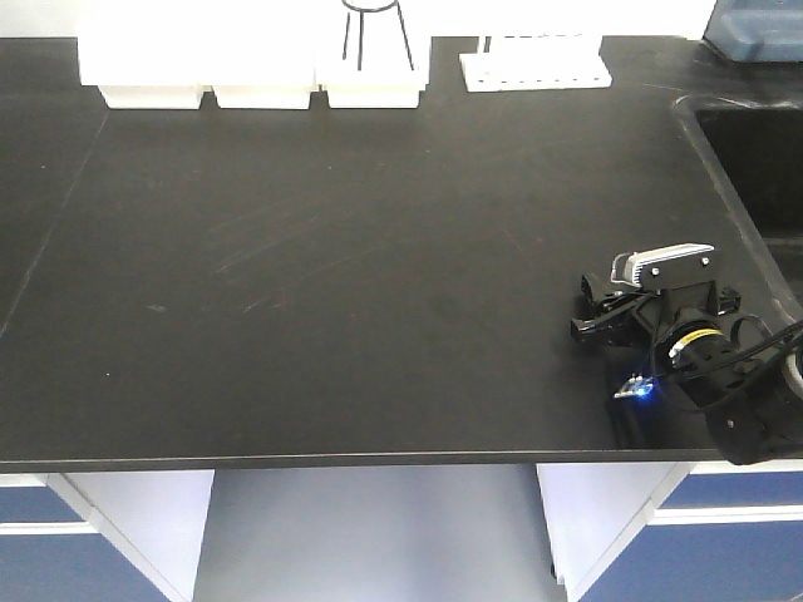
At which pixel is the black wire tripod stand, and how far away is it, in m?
(360, 25), 1.001 m
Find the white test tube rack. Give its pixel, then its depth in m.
(562, 60), 0.943 m
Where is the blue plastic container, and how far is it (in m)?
(743, 30), 0.965 m
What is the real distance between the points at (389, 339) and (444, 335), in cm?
5.8
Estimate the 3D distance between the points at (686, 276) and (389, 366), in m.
0.284
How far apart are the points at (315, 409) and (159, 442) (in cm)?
14.4
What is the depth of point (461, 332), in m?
0.648
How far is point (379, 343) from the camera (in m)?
0.633
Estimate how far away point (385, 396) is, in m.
0.594
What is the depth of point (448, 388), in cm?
60.0
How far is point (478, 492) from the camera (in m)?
1.337
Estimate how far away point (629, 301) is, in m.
0.593
